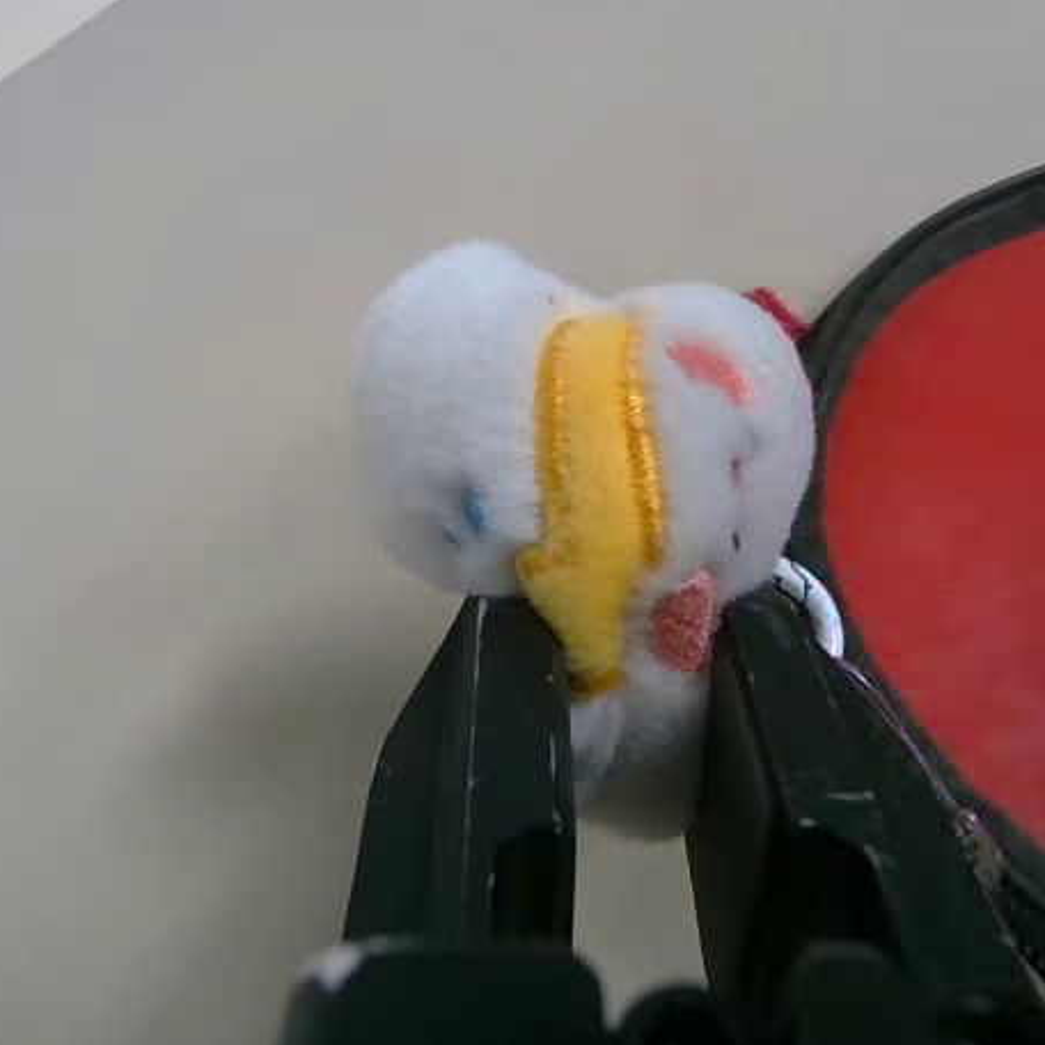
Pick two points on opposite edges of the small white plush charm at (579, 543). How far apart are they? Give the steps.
Actual span ≈ 3.6 cm
Edge pixels: (371, 504), (766, 578)
Span in pixels = √((766 − 371)² + (578 − 504)²) = 402 px
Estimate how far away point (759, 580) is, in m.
0.082
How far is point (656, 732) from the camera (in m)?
0.078
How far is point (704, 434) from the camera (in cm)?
7.6
